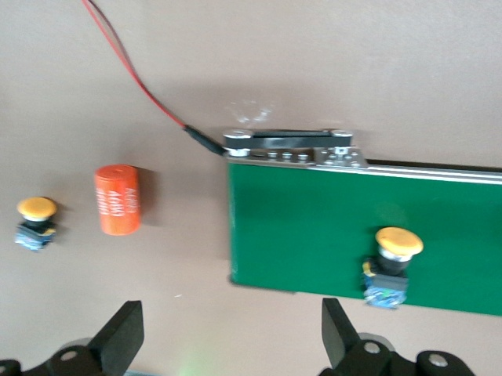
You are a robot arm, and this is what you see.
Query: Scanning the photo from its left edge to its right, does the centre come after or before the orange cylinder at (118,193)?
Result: After.
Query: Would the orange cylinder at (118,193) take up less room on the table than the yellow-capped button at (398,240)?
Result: No.
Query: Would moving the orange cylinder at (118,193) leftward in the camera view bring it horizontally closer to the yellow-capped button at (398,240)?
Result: No.
